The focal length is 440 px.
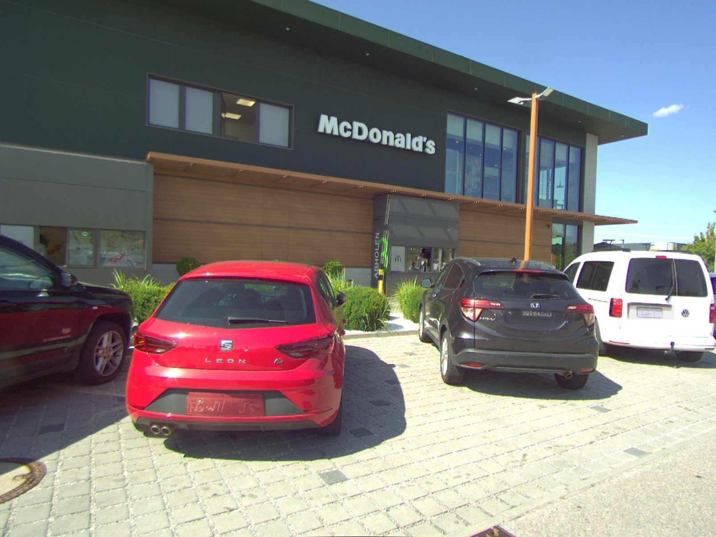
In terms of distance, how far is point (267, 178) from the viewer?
15.5 metres

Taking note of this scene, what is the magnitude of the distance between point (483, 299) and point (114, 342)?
4.32 metres

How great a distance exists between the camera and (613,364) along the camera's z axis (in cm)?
681

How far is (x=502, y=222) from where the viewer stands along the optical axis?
21707 millimetres

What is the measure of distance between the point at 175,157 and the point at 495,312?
34.9ft

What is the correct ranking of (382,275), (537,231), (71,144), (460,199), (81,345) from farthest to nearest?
1. (537,231)
2. (460,199)
3. (382,275)
4. (71,144)
5. (81,345)

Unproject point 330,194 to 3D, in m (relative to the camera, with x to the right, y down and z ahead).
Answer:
(-1.01, -2.68, 16.78)

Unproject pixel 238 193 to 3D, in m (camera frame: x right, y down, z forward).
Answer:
(-4.03, -2.43, 14.98)

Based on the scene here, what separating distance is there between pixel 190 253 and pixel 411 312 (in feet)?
26.4

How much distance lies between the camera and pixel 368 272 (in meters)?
17.7

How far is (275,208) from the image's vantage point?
51.4 feet

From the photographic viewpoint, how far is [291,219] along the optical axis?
52.4 ft

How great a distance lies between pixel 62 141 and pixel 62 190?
1785 mm

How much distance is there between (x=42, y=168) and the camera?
11311mm

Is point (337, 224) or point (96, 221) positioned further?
point (337, 224)

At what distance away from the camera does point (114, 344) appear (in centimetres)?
517

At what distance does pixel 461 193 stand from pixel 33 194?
14.2 m

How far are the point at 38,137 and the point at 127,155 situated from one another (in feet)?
7.07

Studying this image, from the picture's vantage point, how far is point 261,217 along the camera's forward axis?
1540 centimetres

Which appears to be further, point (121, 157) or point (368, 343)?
point (121, 157)

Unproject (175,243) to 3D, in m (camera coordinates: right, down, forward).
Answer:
(-5.76, -0.77, 14.03)

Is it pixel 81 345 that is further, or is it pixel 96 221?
pixel 96 221

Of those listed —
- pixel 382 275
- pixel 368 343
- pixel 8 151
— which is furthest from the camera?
pixel 382 275
